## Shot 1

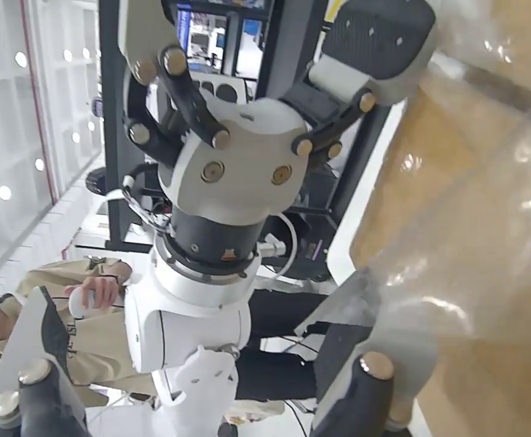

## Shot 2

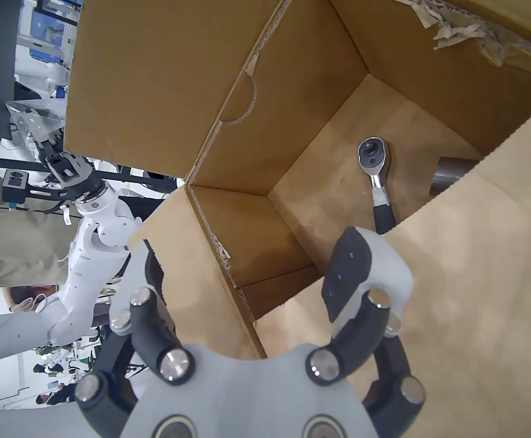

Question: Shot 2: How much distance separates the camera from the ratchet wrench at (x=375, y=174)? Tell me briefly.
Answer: Roughly 22.5 cm from the viewpoint.

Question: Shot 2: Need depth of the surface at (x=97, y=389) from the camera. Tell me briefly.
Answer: About 6.1 cm from the camera.

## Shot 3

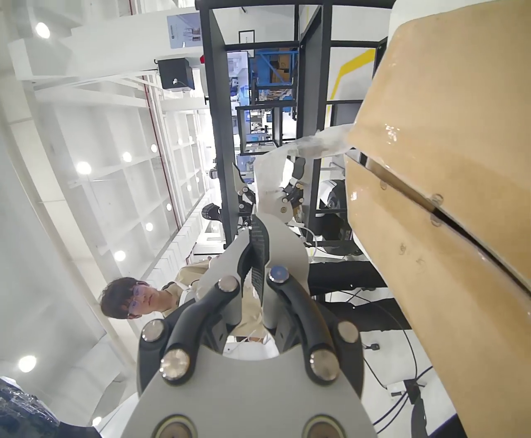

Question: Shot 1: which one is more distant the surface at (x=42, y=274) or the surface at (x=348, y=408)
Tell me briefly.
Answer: The surface at (x=42, y=274) is the farther one.

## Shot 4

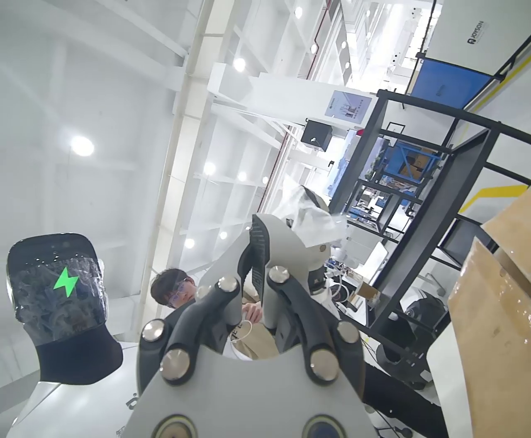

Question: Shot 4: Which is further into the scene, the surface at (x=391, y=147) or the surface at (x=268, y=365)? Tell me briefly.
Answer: The more distant is the surface at (x=391, y=147).

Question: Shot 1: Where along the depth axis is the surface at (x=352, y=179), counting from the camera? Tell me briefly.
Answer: It's roughly 105.9 cm from the lens.

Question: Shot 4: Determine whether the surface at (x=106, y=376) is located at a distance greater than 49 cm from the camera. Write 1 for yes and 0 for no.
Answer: 0

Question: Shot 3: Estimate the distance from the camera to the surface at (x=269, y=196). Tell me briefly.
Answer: The camera is 35.0 cm from the surface at (x=269, y=196).

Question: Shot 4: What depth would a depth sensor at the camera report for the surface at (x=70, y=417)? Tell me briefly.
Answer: It's roughly 27.1 cm from the lens.

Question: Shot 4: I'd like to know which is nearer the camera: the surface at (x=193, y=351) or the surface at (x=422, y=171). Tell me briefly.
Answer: The closer one is the surface at (x=193, y=351).

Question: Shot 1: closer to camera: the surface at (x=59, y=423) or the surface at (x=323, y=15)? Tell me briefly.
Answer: That would be the surface at (x=59, y=423).

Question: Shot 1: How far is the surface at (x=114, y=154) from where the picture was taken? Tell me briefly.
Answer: 57.4 cm.

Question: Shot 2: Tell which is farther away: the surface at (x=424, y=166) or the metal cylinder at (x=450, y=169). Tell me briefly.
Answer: The surface at (x=424, y=166).

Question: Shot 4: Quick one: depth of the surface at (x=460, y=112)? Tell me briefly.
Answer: Its depth is about 53.4 cm.

